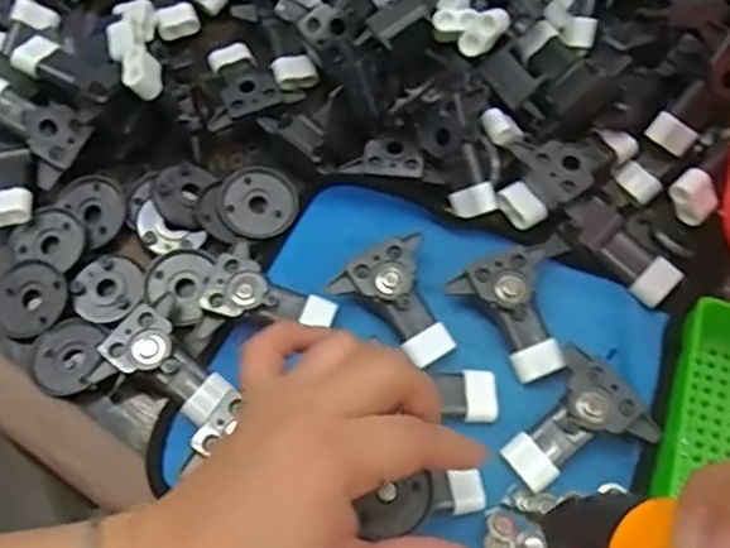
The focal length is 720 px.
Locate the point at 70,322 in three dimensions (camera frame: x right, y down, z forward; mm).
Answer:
(-156, 26, 380)

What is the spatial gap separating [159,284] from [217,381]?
0.224 ft

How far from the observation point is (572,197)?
0.371m

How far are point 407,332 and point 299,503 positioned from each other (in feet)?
0.502

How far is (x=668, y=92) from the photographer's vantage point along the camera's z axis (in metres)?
0.391

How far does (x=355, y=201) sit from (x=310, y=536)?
217 mm

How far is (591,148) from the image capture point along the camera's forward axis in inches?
15.38

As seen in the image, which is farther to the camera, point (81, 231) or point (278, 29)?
point (278, 29)

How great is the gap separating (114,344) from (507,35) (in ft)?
0.852

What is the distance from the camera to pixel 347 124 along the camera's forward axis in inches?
15.95

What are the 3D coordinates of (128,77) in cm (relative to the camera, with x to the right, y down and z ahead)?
(-12.4, -10.3, 37.7)

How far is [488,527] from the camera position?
0.332 metres

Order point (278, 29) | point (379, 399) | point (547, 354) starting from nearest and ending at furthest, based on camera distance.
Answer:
1. point (379, 399)
2. point (547, 354)
3. point (278, 29)

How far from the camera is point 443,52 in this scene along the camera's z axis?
1.333ft

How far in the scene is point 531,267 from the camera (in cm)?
36.6

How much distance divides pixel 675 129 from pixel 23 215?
0.357 metres

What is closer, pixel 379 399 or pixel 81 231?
pixel 379 399

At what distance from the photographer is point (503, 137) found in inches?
15.33

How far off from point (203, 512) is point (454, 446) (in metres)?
0.091

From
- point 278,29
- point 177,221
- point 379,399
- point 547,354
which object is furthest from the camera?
point 278,29

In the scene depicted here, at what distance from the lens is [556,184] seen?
1.227 feet

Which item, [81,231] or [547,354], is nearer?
[547,354]

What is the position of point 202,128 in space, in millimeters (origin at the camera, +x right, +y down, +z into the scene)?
(-95, -85, 418)
